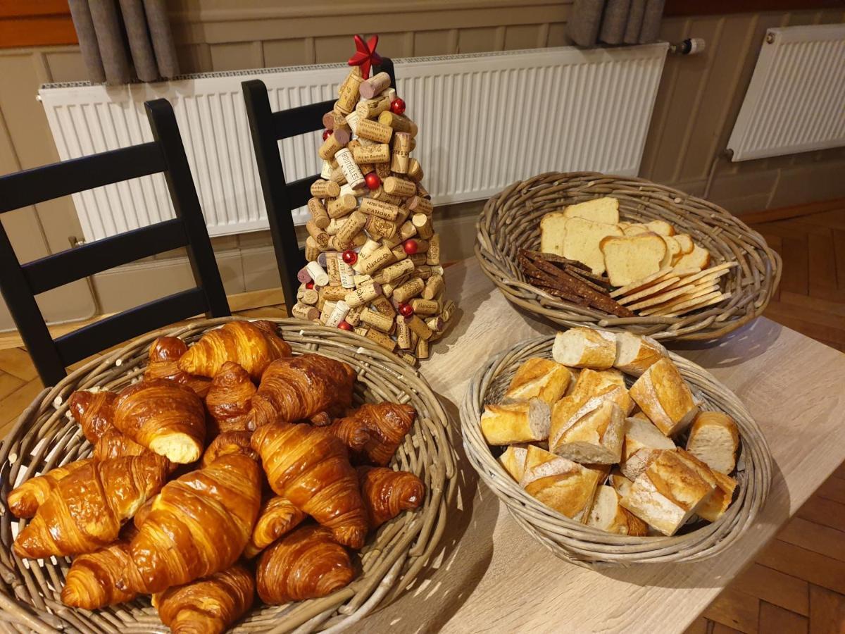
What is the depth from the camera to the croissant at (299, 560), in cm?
70.2
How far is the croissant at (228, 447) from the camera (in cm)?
79.6
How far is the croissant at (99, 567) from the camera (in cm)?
68.7
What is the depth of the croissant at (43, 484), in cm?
76.5
